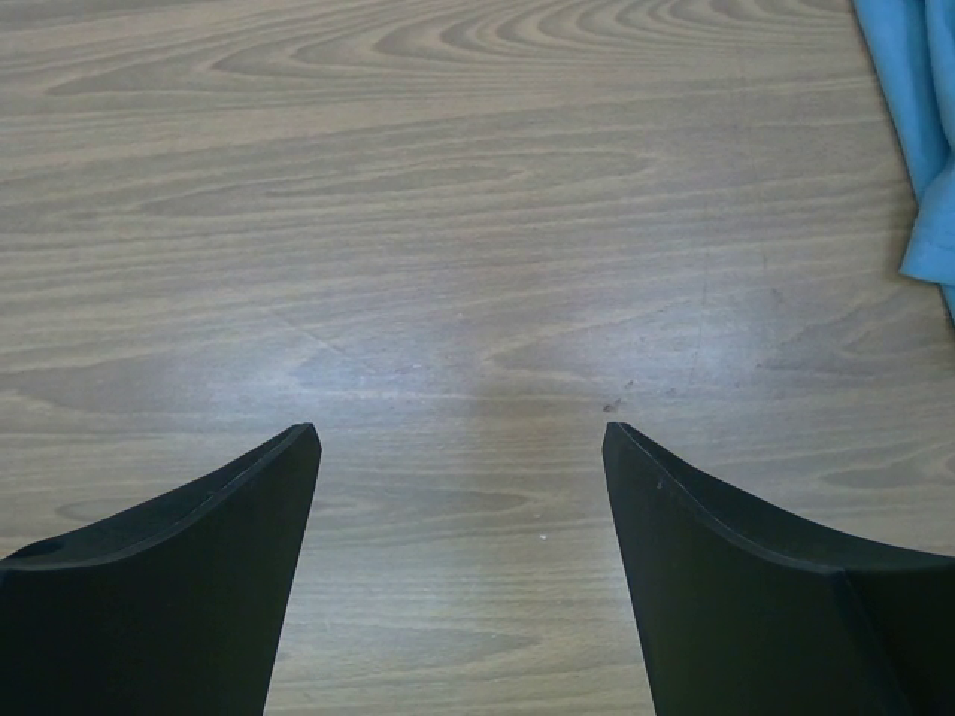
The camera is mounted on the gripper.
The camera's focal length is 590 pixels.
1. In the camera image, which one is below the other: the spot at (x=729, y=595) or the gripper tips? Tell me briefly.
The spot at (x=729, y=595) appears below the gripper tips in the camera image.
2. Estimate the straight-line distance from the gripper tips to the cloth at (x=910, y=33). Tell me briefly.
Approximately 11.8 inches.
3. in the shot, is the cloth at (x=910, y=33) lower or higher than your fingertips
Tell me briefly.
In the shot, the cloth at (x=910, y=33) appears higher than the fingertips.
